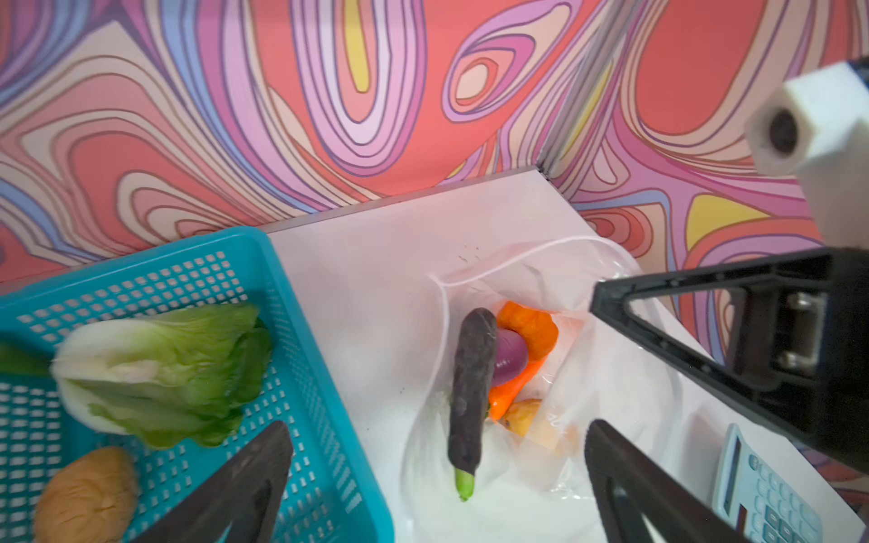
<question>How much do the fingers need to go left or right to get in line with the teal basket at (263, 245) in centimeters?</question>
<answer>Left 20 centimeters.</answer>
<question>How far in the gripper's pointing direction does the cabbage lie beyond the fingertips in centimeters?</question>
<answer>14 centimeters.</answer>
<question>I need to know whether the dark eggplant is less than 10 centimeters from the hand's fingertips. (yes/no)</question>
<answer>No.</answer>
<question>Looking at the image, does the cabbage sit to the right of the end effector? (yes/no)</question>
<answer>No.</answer>
<question>Guess how far the teal basket is from the lens. (in centimeters)</question>
<answer>35 centimeters.</answer>
